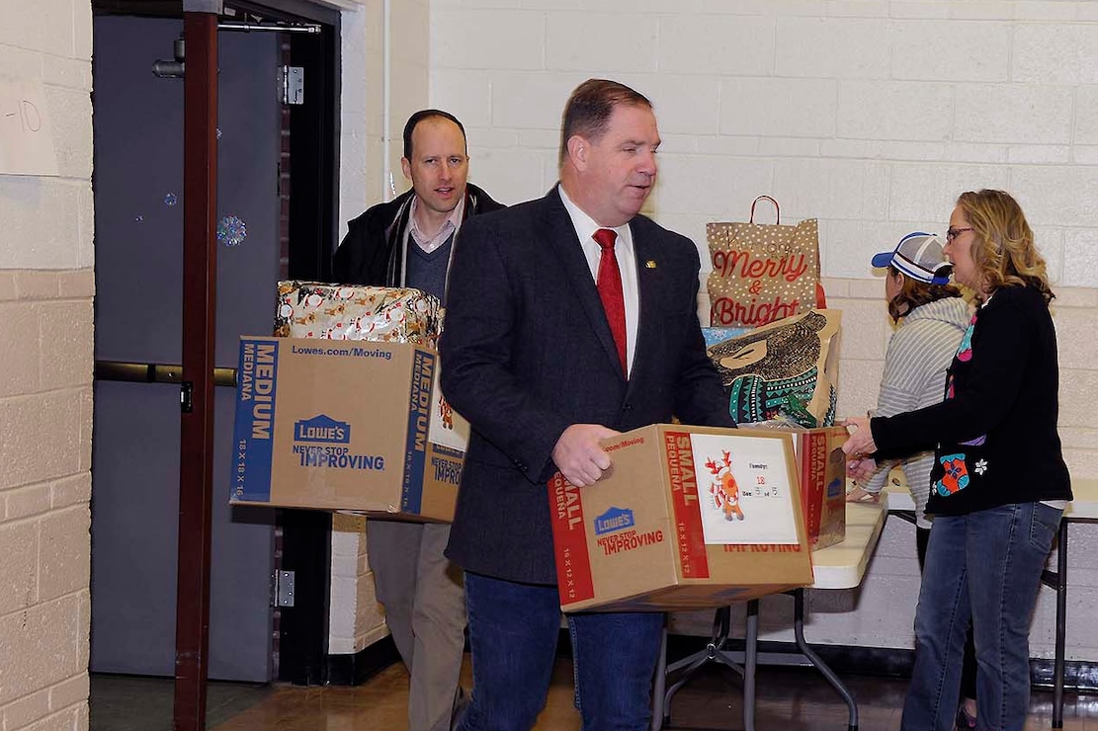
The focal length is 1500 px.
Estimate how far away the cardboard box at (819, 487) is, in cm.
361.1
